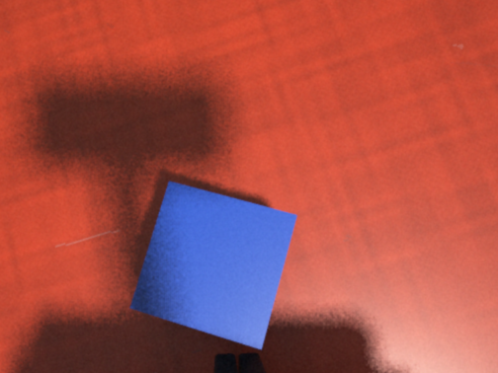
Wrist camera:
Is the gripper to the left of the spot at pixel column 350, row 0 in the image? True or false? True
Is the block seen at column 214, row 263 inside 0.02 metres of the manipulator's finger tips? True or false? False
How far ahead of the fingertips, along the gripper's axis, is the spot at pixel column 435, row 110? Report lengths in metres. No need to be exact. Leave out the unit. 0.04
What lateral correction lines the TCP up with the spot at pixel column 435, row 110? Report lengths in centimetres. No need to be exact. 6 to the right
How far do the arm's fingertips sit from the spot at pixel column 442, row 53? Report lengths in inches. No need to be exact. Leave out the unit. 5
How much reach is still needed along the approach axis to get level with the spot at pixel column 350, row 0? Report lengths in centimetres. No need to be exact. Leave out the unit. 6
